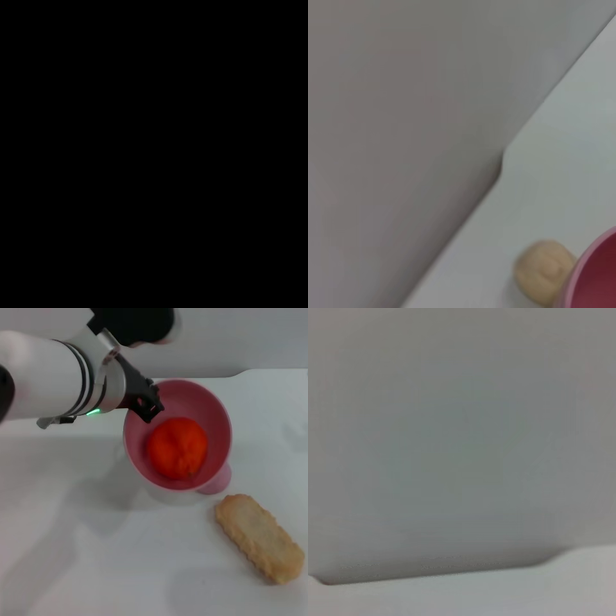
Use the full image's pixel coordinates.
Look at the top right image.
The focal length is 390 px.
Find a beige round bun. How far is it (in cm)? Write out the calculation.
Pixel: (543, 268)
Endpoints: (526, 296), (558, 242)
Apparent span = sqrt((558 - 526)**2 + (296 - 242)**2) = 63 px
Actual span ~ 5.7 cm
Distance from the camera = focal length * actual span / apparent span = 390 * 5.7 / 63 = 35.3 cm
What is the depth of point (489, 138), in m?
0.493
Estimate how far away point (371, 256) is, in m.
0.409
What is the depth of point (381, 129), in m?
0.369
